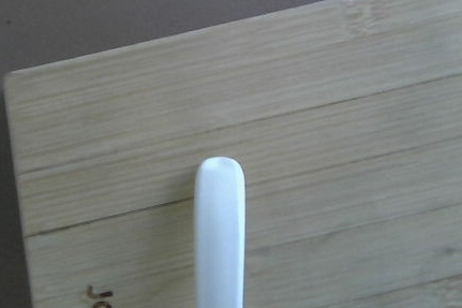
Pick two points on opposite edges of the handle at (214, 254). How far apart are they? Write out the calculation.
Actual span ≈ 1.6 cm
Edges: (195, 254), (244, 254)
Span in pixels = 244 − 195 = 49 px
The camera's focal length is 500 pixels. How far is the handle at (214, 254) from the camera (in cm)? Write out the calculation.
Distance = focal length × actual span ÷ span in pixels = 500 × 1.6 ÷ 49 = 16.3 cm
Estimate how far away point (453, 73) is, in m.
0.19
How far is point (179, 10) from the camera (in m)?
0.22
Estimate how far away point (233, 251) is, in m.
0.16
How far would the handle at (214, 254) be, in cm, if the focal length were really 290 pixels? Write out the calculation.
Distance = focal length × actual span ÷ span in pixels = 290 × 1.6 ÷ 49 = 9.5 cm
